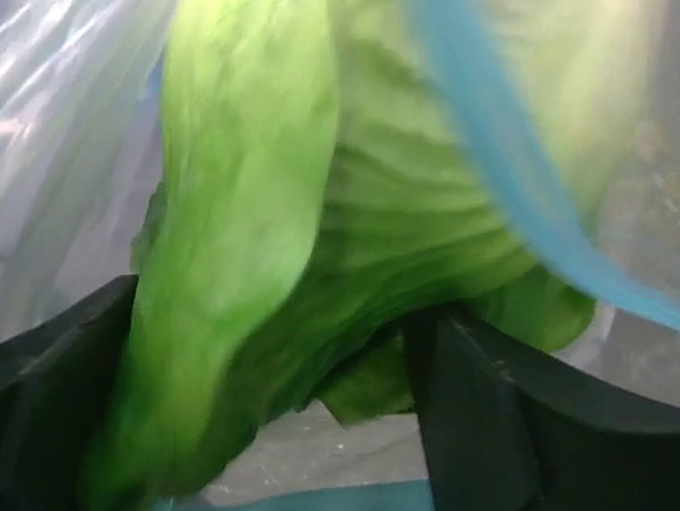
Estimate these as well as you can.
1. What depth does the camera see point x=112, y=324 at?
The camera is 4.8in from point x=112, y=324.
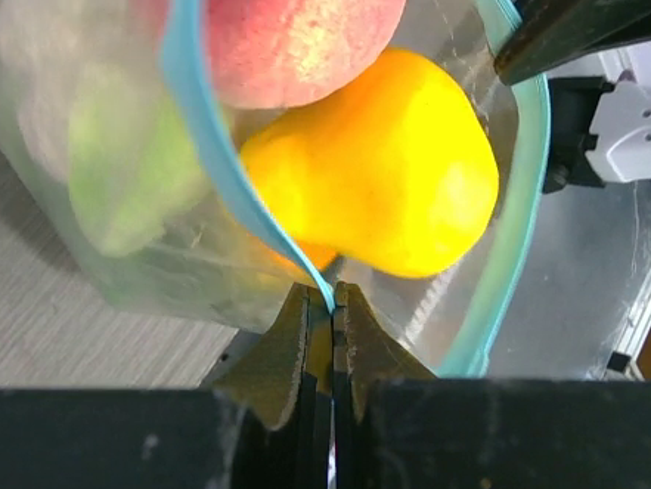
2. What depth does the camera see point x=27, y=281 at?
The camera is 13.2in from point x=27, y=281.
